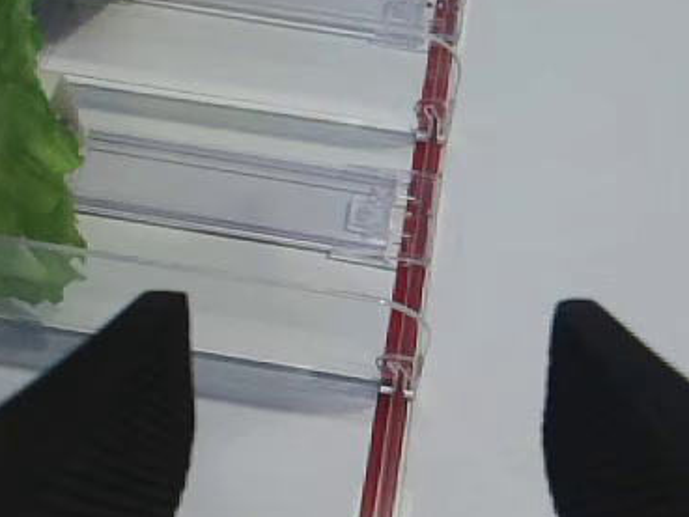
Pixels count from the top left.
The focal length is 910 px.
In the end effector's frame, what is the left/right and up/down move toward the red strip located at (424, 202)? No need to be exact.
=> 2 cm to the right; 8 cm down
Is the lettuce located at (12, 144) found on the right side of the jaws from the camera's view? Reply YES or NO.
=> NO
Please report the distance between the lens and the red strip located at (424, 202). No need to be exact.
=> about 34 cm
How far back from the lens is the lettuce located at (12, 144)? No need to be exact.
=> about 26 cm
